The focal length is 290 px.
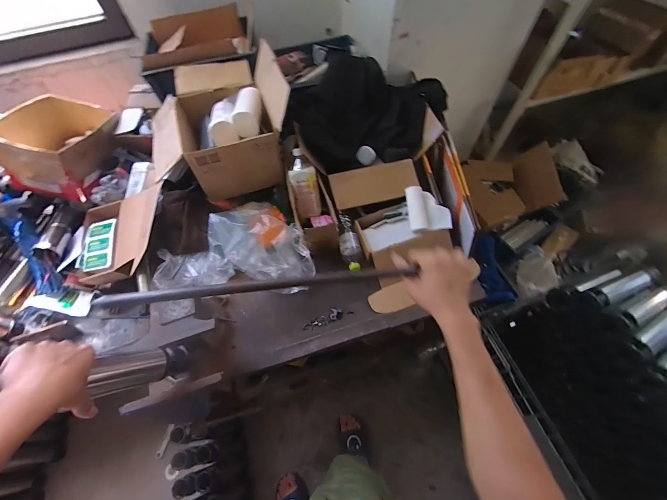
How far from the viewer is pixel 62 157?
0.938 metres

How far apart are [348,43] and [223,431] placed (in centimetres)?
183.9

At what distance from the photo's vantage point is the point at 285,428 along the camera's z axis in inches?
53.19

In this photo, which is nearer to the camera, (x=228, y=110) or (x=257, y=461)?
(x=228, y=110)

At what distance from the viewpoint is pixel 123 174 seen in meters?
1.072

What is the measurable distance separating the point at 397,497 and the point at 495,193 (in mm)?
1528

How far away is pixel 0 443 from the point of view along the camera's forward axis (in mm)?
286

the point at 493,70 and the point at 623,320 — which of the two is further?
the point at 493,70

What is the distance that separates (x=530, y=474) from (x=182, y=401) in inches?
59.46

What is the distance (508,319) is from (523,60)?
1288 millimetres

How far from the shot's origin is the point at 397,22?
1.057 metres

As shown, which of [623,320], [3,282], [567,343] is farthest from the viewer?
[3,282]

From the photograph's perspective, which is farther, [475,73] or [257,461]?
[475,73]

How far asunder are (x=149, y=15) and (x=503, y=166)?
1786 mm

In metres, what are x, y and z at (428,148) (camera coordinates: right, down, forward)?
(0.313, -0.334, 0.951)

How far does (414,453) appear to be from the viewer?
1.280 metres

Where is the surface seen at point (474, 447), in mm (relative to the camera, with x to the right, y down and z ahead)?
(179, 250, 366)

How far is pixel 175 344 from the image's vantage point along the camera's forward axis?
2.037 feet

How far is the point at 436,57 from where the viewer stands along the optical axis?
1260 mm

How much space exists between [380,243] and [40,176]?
1180 mm

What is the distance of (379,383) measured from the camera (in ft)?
4.794

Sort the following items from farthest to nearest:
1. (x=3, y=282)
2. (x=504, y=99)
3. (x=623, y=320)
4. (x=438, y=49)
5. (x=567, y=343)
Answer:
(x=504, y=99) → (x=438, y=49) → (x=3, y=282) → (x=567, y=343) → (x=623, y=320)

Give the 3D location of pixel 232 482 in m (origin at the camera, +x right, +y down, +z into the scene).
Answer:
(-0.420, 0.972, 1.208)
